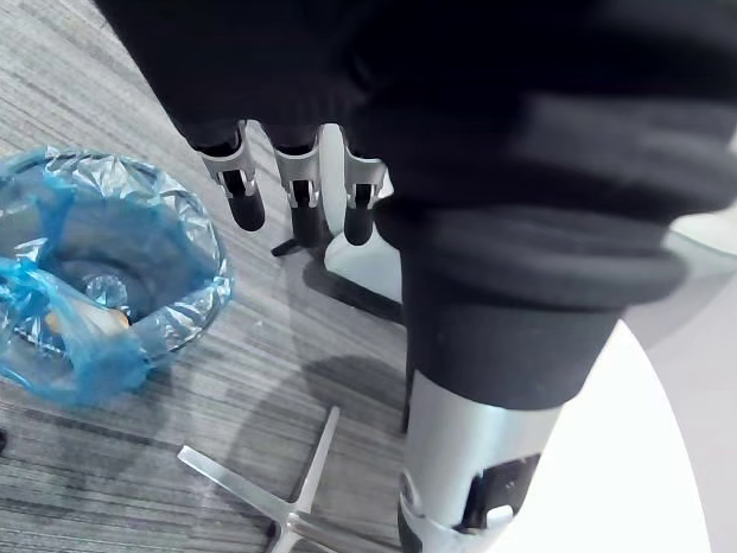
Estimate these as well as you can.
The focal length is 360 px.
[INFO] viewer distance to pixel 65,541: 48 centimetres
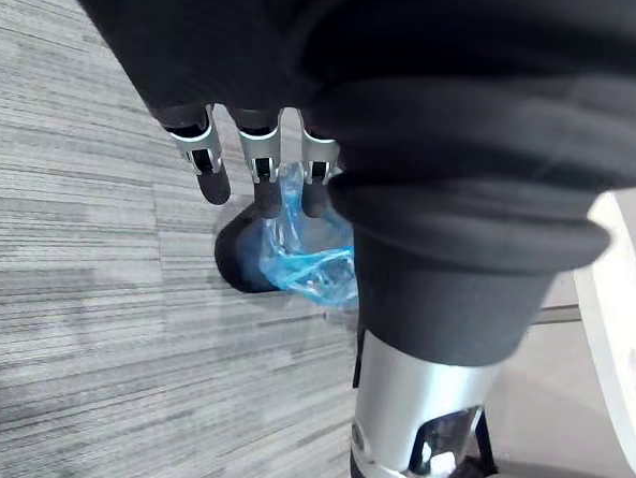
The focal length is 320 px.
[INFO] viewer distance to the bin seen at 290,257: 51 centimetres
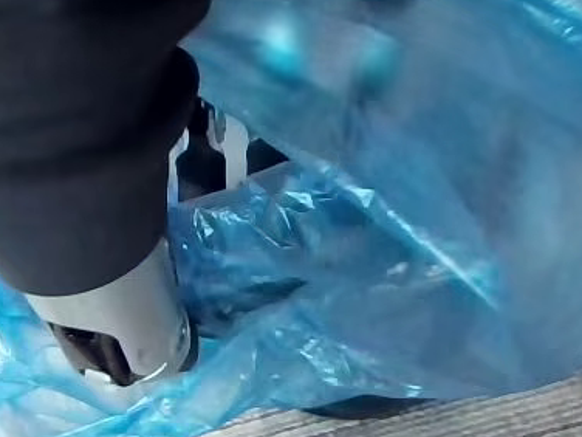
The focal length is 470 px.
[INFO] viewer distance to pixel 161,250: 9 centimetres
